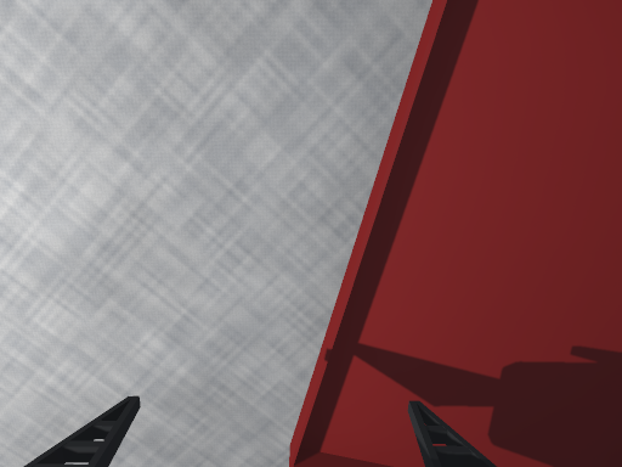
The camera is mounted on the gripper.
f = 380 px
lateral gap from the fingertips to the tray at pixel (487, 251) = 11.6 centimeters to the right.
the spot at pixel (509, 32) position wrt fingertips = 11.2 centimeters to the right, 14.4 centimeters up, 8.6 centimeters forward.
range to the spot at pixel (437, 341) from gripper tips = 12.9 centimeters.
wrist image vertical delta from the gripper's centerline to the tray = 3.1 centimeters up.
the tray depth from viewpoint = 22.1 centimeters.
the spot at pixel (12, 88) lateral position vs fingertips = 13.6 centimeters to the left.
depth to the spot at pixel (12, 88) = 19.3 centimeters.
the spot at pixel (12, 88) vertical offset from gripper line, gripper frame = 11.9 centimeters up.
